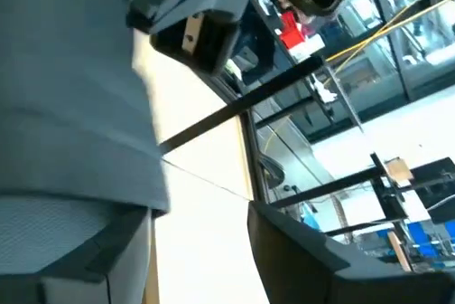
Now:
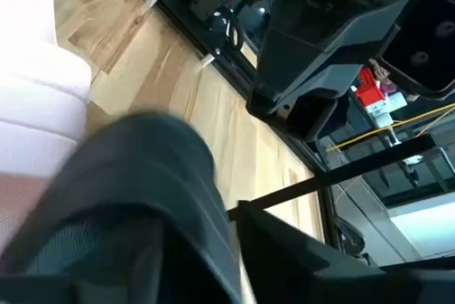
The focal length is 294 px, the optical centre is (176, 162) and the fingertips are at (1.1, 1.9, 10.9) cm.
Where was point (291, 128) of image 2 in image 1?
[197, 60]
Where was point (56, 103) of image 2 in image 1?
out of view
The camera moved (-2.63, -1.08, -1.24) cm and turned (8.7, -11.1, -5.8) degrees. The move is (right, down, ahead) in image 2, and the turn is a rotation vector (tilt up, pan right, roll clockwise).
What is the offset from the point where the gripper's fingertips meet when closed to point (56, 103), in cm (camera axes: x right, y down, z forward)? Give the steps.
In image 1: out of view, so can't triangulate
Estimated depth ≈ 14.6 cm
Right of the camera = (x - centre x) × depth / focal length = (56 - 176) × 14.6 / 294 = -6.0 cm
Down from the camera = (y - centre y) × depth / focal length = (103 - 162) × 14.6 / 294 = -2.9 cm
Offset = (right, down, depth) - fingertips = (-6.0, -2.9, 14.6) - (1.1, 1.9, 10.9) = (-7.1, -4.8, 3.7) cm
Is that point where the fingertips would close? no
